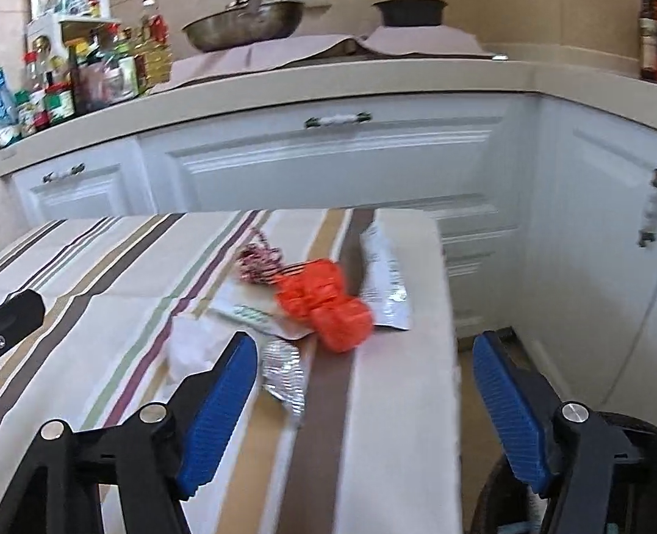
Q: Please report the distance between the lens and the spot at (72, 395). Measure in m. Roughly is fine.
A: Roughly 0.24 meters
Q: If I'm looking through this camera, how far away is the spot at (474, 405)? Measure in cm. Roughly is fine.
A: Roughly 87 centimeters
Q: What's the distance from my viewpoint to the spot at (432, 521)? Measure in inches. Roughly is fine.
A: Roughly 6 inches
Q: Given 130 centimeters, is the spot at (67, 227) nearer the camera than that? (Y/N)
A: Y
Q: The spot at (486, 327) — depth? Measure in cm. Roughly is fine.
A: Roughly 95 centimeters
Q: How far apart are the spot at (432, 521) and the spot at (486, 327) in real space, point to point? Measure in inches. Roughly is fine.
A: Roughly 35 inches
